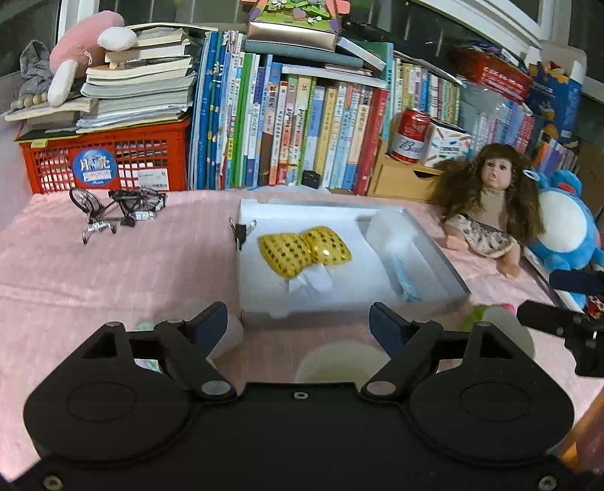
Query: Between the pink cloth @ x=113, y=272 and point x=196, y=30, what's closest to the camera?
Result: pink cloth @ x=113, y=272
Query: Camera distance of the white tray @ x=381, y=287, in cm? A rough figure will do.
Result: 36
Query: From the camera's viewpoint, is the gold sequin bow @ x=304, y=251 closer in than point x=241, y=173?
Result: yes
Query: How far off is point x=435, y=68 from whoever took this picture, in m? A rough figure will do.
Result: 0.48
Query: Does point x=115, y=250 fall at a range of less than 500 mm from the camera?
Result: yes
